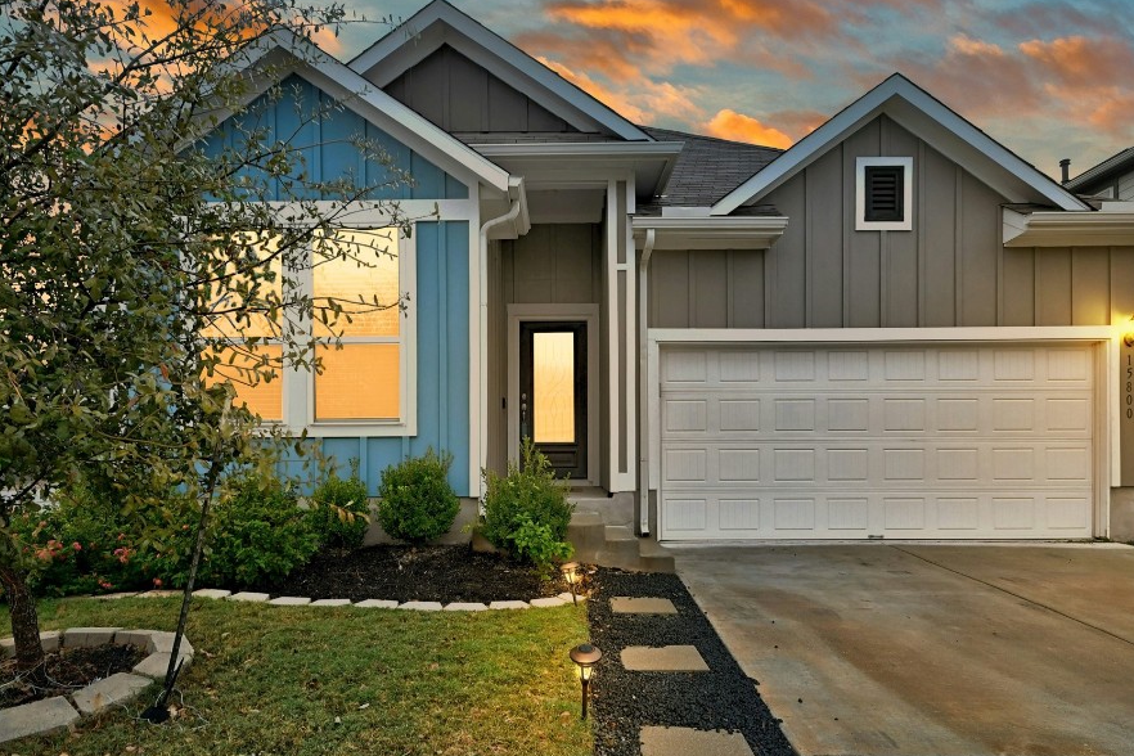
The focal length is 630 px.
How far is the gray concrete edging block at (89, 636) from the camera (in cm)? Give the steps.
Endpoints: (61, 636), (115, 633)
Physical size ≈ 28.8 cm
Size in the image = √((115 - 61)² + (636 - 633)²) = 54 px
Distance from the camera = focal length × physical size / size in the image = 630 × 28.8 / 54 = 336.0 cm
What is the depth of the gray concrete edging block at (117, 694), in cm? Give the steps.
Endpoints: (78, 709), (151, 679)
Physical size ≈ 34.6 cm
Size in the image = √((151 - 78)² + (709 - 679)²) = 79 px
Distance from the camera = focal length × physical size / size in the image = 630 × 34.6 / 79 = 275.9 cm
